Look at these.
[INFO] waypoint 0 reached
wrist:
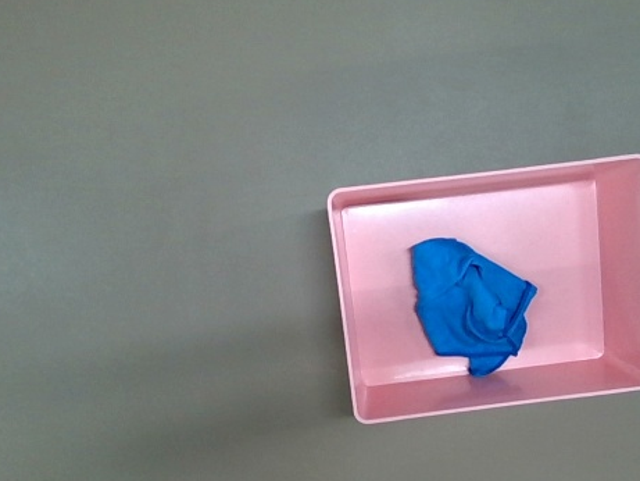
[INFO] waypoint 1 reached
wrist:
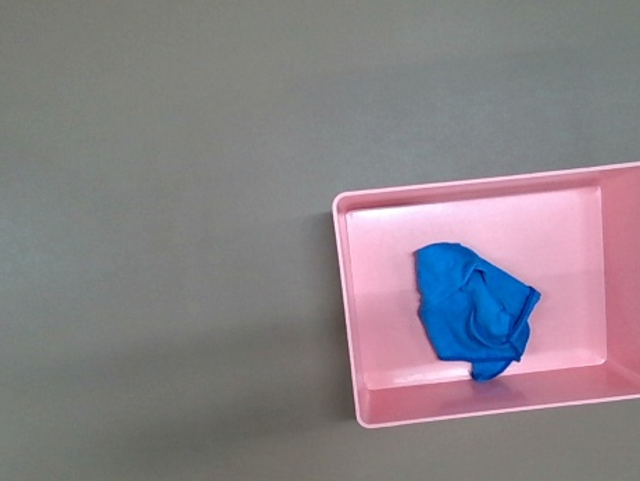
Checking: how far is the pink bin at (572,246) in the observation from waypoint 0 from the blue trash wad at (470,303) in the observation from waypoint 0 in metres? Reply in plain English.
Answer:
Just about 0.140 m.
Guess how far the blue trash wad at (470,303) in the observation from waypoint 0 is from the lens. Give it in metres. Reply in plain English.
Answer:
It's roughly 0.621 m from the lens.
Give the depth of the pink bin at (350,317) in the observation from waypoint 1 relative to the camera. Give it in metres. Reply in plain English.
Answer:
Estimated at 0.587 m.
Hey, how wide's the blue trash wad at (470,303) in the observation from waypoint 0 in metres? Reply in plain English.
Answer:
Roughly 0.151 m.
